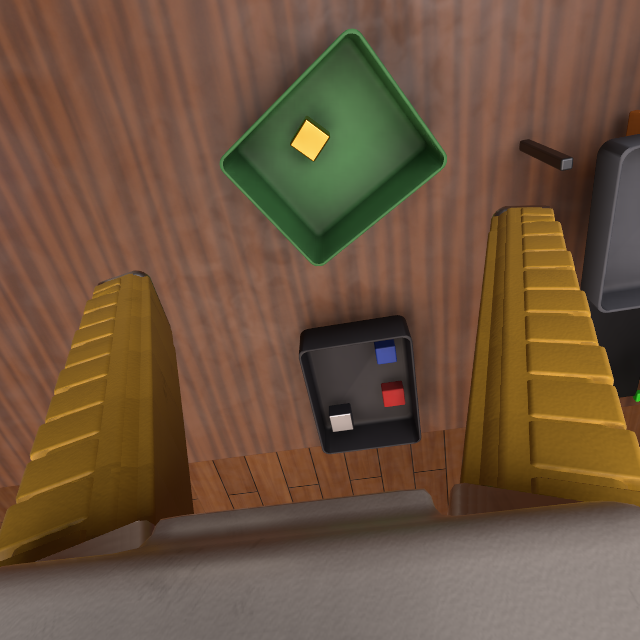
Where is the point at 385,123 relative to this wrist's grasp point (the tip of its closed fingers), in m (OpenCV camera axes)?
(0.063, -0.171, 0.262)

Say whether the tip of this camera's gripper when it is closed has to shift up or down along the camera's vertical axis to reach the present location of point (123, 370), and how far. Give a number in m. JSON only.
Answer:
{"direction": "down", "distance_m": 0.029}

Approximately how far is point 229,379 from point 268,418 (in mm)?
84

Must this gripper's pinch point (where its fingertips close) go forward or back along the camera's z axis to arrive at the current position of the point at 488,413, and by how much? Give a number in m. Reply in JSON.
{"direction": "back", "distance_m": 0.092}

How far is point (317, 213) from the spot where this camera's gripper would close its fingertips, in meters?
0.322

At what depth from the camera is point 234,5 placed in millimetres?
385

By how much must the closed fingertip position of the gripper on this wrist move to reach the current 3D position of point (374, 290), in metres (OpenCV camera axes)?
(0.064, -0.017, 0.357)

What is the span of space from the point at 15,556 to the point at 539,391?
8.5 cm

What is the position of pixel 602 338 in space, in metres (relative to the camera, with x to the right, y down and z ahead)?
(0.335, 0.022, 0.532)

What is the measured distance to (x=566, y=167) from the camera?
361mm

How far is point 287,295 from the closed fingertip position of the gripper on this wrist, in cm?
36.3

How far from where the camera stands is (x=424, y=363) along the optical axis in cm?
57.8

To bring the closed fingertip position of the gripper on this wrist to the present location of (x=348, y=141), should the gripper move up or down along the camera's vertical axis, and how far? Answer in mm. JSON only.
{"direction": "up", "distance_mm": 157}

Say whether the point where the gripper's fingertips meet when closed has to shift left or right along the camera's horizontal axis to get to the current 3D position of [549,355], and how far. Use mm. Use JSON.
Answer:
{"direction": "right", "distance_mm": 42}

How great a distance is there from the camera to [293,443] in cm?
65.2

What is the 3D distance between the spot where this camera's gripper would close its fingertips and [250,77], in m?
0.327

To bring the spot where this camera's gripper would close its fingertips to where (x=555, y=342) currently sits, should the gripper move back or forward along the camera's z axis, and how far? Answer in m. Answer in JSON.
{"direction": "back", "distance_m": 0.082}

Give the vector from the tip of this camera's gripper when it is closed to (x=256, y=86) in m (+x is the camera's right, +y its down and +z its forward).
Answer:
(-0.059, -0.200, 0.249)

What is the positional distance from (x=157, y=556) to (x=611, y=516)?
48 millimetres

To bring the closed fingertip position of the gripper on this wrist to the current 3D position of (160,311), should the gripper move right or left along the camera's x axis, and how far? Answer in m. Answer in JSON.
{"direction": "left", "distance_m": 0.057}
